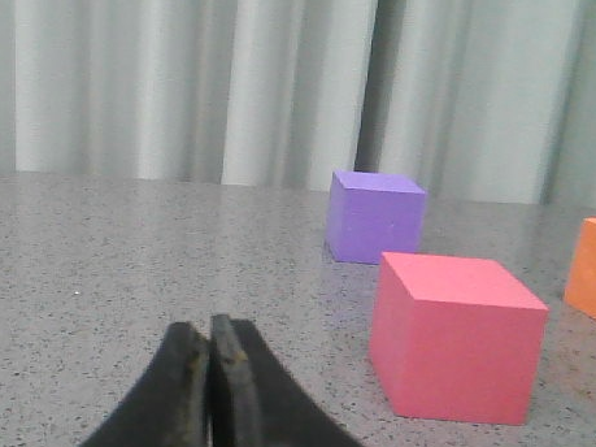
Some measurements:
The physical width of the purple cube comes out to 70 mm.
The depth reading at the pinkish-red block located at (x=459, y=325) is 284 mm.
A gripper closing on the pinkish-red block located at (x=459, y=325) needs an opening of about 82 mm.
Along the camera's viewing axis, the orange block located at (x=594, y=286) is 421 mm out.
